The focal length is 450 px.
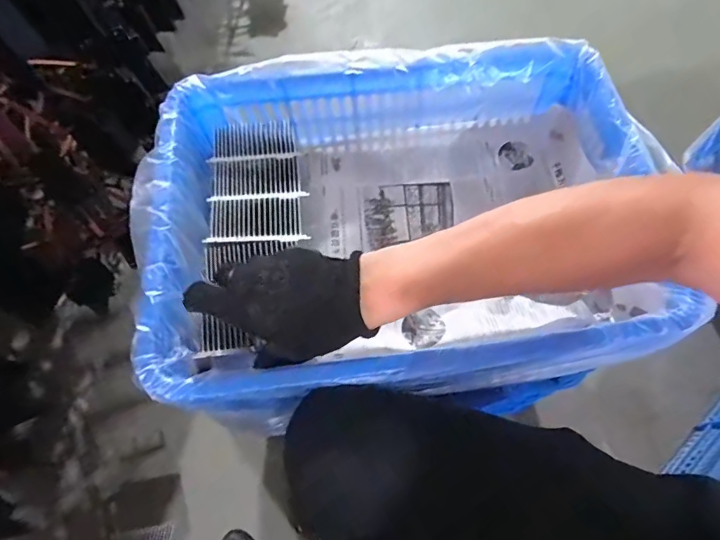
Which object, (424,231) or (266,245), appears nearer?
(266,245)

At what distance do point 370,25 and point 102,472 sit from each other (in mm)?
1277

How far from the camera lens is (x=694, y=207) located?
10.54 inches

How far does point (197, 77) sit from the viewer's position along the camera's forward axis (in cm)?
50.5

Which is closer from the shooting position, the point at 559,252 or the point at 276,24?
the point at 559,252

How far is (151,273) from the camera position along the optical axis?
0.400m

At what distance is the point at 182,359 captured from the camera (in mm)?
399

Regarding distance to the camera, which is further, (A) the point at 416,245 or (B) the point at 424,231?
(B) the point at 424,231

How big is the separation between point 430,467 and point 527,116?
1.466ft

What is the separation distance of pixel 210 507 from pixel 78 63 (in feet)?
2.518

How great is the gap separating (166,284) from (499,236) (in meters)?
0.287

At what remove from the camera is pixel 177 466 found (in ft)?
2.709

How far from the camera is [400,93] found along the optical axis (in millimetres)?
524

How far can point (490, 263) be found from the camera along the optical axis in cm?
30.5

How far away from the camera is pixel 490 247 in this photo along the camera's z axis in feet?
0.981

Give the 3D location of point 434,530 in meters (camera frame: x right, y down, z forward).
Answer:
(0.065, 0.224, 0.377)

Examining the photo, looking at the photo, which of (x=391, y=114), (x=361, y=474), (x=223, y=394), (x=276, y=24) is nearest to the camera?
(x=223, y=394)

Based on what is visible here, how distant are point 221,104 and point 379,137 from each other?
193 millimetres

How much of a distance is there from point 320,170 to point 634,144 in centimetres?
36.5

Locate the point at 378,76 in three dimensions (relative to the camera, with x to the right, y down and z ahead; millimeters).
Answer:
(23, -218, 507)

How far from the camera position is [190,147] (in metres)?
0.514

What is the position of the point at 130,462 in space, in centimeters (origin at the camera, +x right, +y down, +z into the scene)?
(-41.2, 34.9, 83.6)

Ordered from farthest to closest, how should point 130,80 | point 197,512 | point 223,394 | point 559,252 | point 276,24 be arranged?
point 276,24 > point 197,512 > point 130,80 > point 223,394 > point 559,252
